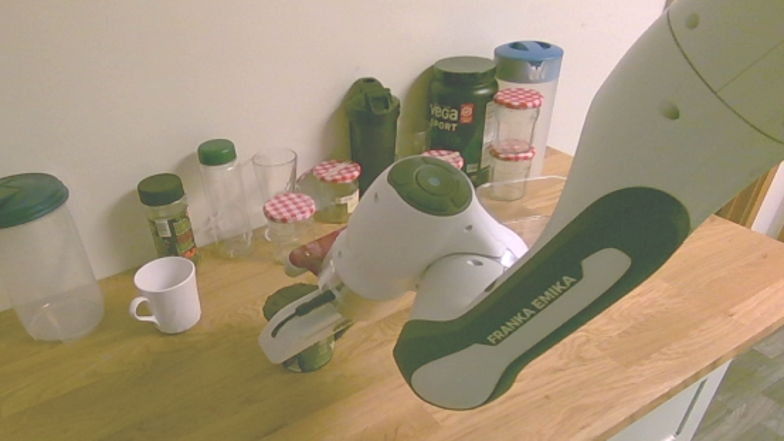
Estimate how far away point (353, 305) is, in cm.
55.0
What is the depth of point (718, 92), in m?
0.281
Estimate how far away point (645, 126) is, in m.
0.306
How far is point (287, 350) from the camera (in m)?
0.568
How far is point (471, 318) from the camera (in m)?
0.394
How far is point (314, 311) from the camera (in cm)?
55.8
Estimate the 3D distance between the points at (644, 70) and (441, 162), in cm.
17.9
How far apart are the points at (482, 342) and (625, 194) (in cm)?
13.9
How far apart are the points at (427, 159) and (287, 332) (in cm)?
21.6
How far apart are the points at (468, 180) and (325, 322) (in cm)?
20.2
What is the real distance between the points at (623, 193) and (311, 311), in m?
0.313
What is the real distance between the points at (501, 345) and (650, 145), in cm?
15.9
